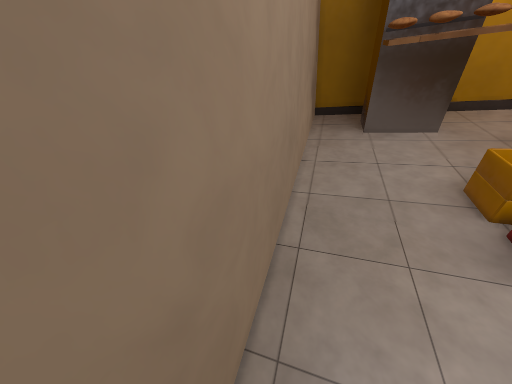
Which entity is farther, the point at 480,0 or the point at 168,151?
the point at 480,0

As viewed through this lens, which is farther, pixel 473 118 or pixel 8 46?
pixel 473 118

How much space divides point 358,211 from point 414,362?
89.0cm

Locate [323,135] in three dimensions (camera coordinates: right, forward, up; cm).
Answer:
(92.8, 273.5, 77.7)

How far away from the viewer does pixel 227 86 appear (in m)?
0.53

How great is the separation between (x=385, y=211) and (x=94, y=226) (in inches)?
65.72

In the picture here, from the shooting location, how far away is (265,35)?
77.5 centimetres

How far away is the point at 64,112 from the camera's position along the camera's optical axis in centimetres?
21.2

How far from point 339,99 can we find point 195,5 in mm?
3467

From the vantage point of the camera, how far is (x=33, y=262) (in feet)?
0.66

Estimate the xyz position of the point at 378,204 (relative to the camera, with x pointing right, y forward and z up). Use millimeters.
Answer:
(938, 1523, -96)

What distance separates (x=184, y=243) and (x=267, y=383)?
77.0 cm

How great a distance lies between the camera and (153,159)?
327mm

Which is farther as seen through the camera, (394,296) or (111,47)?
(394,296)

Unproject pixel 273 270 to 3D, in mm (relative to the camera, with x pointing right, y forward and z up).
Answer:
(104, 1180, -466)

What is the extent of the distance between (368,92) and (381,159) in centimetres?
108.6

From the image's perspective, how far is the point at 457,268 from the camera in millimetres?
1061

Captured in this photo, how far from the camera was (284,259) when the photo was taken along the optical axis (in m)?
1.23

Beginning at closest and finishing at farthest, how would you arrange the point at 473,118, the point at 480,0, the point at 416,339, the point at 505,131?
the point at 416,339
the point at 480,0
the point at 505,131
the point at 473,118

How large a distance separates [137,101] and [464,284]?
4.999ft

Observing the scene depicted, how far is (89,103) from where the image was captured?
0.23 m

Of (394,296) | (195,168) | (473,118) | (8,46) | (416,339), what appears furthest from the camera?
(473,118)

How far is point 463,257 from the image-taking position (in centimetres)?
110.6
